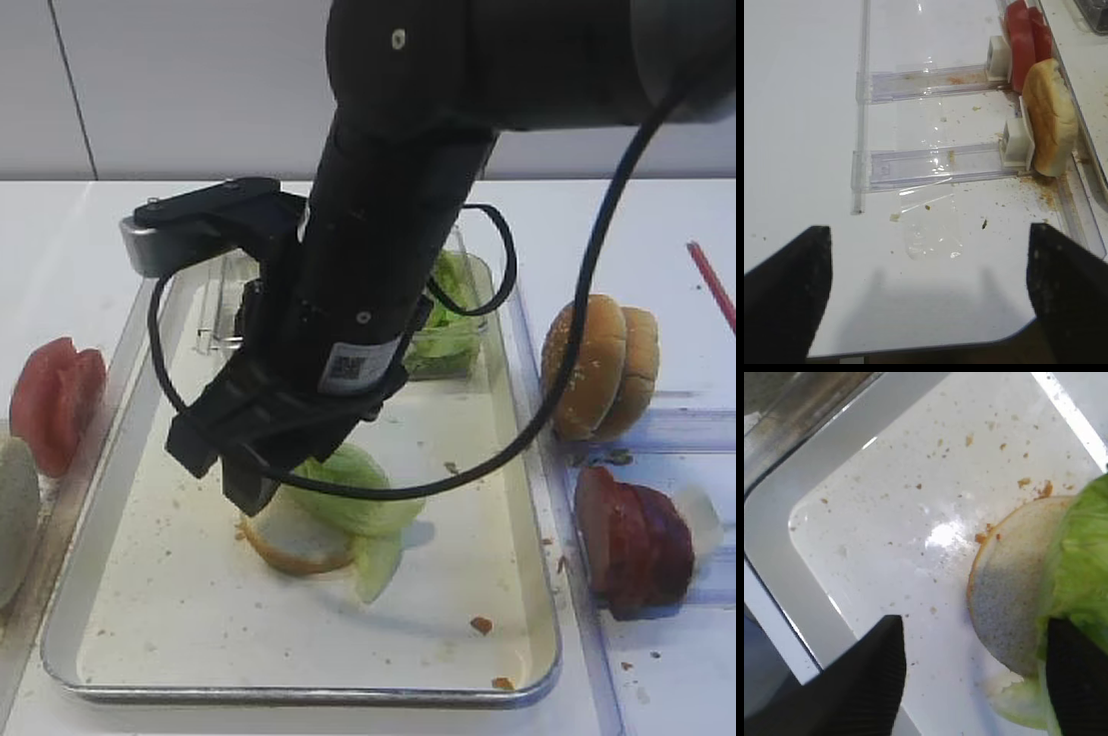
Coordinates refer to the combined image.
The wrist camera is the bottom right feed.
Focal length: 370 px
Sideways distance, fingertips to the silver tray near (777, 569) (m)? 0.104 left
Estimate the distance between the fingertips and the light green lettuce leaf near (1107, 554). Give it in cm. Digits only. 5.3
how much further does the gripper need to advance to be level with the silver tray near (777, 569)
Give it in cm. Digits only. 8.0
